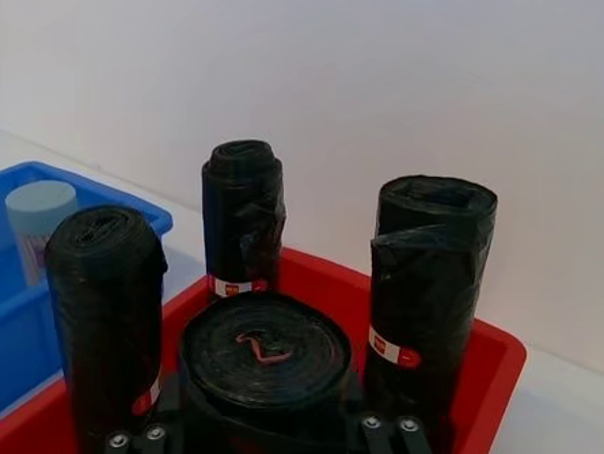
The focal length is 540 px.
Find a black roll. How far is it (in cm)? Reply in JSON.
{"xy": [103, 254], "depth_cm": 17.8}
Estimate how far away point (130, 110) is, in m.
0.556
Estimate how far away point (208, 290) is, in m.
0.299
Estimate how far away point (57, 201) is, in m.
0.382
